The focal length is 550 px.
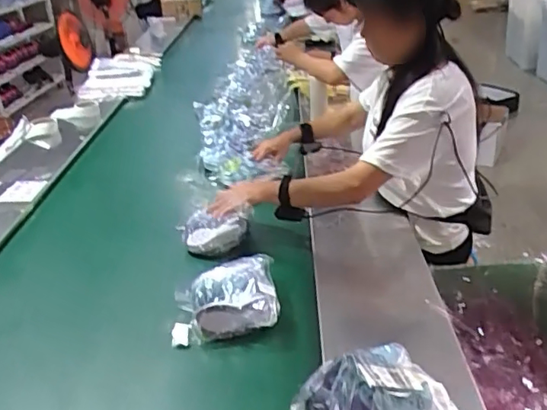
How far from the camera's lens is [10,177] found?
170.5 centimetres

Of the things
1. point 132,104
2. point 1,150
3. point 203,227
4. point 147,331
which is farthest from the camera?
point 132,104

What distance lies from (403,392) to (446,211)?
75.7 cm

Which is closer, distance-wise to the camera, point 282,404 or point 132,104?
point 282,404

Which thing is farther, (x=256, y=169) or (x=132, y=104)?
(x=132, y=104)

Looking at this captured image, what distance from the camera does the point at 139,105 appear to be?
244.8 cm

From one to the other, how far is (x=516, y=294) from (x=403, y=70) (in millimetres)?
613

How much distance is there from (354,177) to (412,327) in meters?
0.388

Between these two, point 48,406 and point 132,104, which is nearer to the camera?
point 48,406

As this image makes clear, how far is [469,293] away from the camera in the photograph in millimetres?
1370

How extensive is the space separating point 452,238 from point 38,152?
1.494 metres

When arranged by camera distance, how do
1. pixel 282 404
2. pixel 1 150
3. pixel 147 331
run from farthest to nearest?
pixel 1 150
pixel 147 331
pixel 282 404

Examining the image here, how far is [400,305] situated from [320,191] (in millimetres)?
336

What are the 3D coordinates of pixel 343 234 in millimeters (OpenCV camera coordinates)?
(175, 74, 1391)

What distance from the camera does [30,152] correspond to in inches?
80.62

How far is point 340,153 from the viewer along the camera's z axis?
67.62 inches

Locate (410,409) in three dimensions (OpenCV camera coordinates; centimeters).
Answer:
(17.5, 26.2, 71.1)

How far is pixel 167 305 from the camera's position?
119.2 centimetres

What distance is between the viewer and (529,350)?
135.3 cm

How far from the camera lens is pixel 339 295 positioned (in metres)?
1.382

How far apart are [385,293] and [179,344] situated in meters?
0.527

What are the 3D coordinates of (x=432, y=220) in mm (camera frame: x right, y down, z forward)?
(399, 39, 1394)

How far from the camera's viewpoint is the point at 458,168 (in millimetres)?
1347
